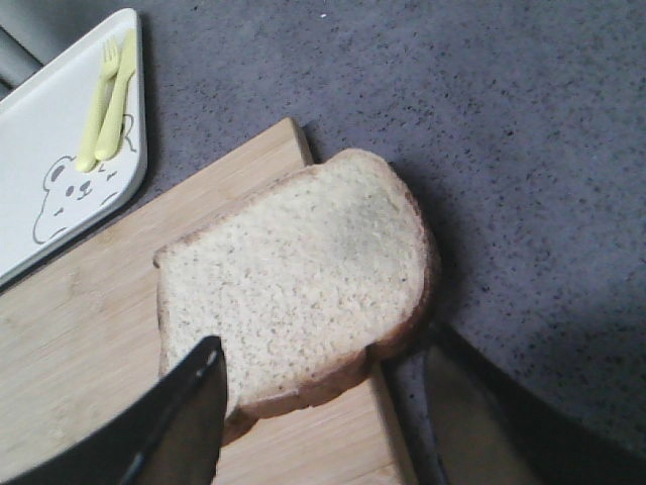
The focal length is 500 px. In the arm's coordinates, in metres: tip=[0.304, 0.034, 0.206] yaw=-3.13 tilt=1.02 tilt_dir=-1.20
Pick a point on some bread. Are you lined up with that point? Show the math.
Bread: pixel (313, 280)
Spot straight below the gripper: (467, 434)
Offset right in the picture: about -0.044 m
Offset up in the picture: about 0.062 m
Picture right, in the arm's axes = (cos(yaw), sin(yaw)) = (cos(-3.13), sin(-3.13)) = (-1.000, -0.012)
Picture up, in the arm's axes = (-sin(yaw), cos(yaw)) = (0.012, -1.000)
Move = offset right * picture right + offset up * picture up = -0.044 * (-1.000, -0.012) + 0.062 * (0.012, -1.000) = (0.045, -0.061) m
Goal = tip + move = (0.304, 0.034) + (0.045, -0.061) = (0.349, -0.027) m
Length of the move = sqrt(0.045^2 + (-0.061)^2) = 0.076 m
Lined up (within 0.02 m)? 0.076 >= 0.02, so no
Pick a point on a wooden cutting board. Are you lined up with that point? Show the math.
Wooden cutting board: pixel (79, 337)
Spot straight below the gripper: (467, 434)
Offset right in the picture: about -0.214 m
Offset up in the picture: about 0.073 m
Picture right, in the arm's axes = (cos(yaw), sin(yaw)) = (cos(-3.13), sin(-3.13)) = (-1.000, -0.012)
Picture up, in the arm's axes = (-sin(yaw), cos(yaw)) = (0.012, -1.000)
Move = offset right * picture right + offset up * picture up = -0.214 * (-1.000, -0.012) + 0.073 * (0.012, -1.000) = (0.215, -0.070) m
Goal = tip + move = (0.304, 0.034) + (0.215, -0.070) = (0.519, -0.036) m
Length of the move = sqrt(0.215^2 + (-0.070)^2) = 0.226 m
Lined up (within 0.02 m)? 0.226 >= 0.02, so no
